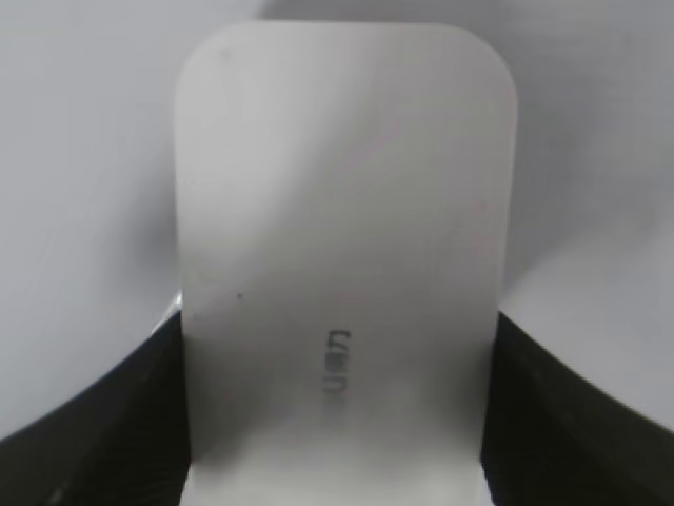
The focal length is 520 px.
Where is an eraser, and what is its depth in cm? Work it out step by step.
Location: (337, 211)
Opposite edges: (180, 263), (503, 263)
Size in pixels = 503 - 180 = 323 px
Physical size ≈ 6.0 cm
Depth = focal length · physical size / size in pixels = 520 · 6.0 / 323 = 9.7 cm
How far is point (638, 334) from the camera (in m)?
0.160
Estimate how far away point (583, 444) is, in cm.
7.0
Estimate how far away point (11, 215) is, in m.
0.153
